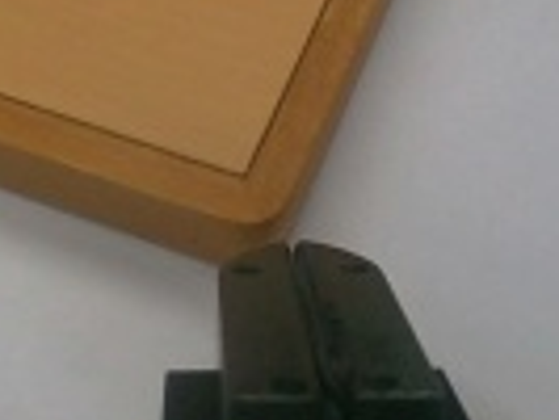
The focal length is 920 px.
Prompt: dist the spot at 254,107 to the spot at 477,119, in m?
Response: 0.052

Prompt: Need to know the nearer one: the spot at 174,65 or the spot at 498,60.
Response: spot at 174,65

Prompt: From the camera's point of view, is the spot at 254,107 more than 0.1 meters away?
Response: Yes

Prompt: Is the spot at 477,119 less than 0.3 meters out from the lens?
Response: Yes

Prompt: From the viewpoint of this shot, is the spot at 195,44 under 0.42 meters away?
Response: Yes

